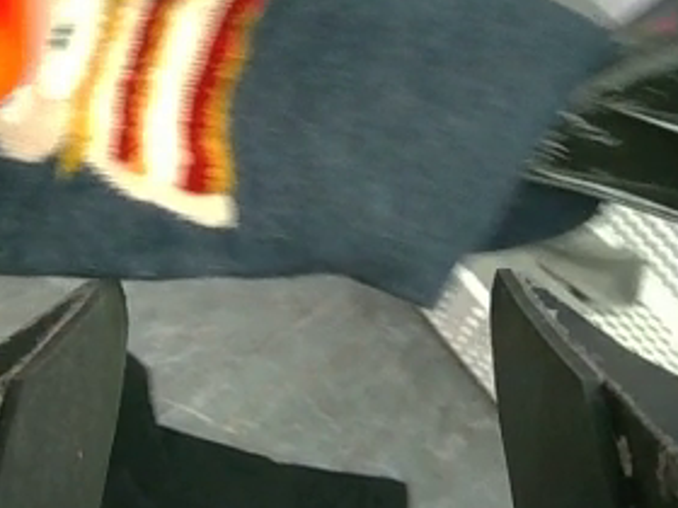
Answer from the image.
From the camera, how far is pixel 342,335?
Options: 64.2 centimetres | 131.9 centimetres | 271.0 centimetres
64.2 centimetres
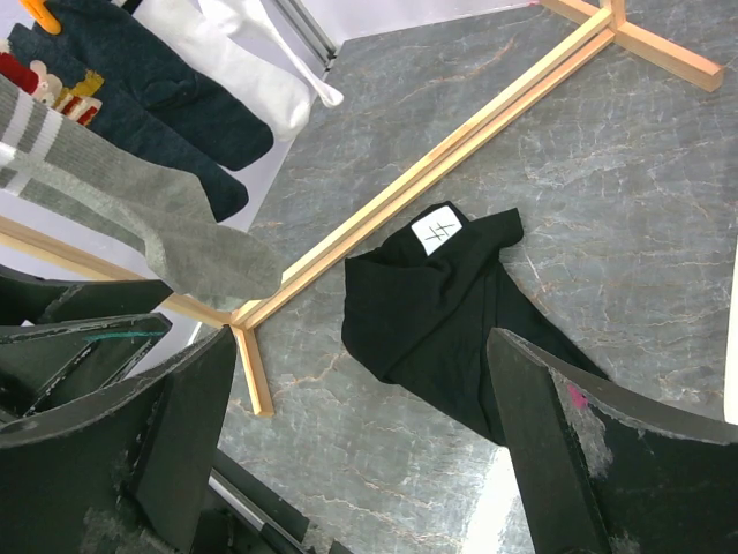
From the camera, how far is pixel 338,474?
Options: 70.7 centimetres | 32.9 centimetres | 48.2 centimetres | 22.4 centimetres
48.2 centimetres
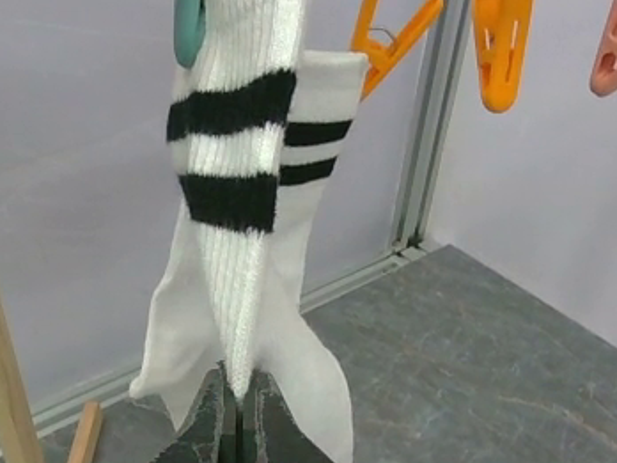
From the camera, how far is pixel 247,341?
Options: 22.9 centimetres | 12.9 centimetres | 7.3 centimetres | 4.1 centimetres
12.9 centimetres
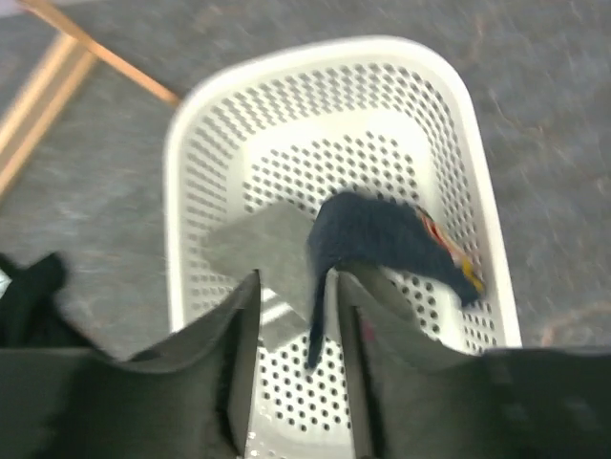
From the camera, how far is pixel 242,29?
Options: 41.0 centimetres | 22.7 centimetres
41.0 centimetres
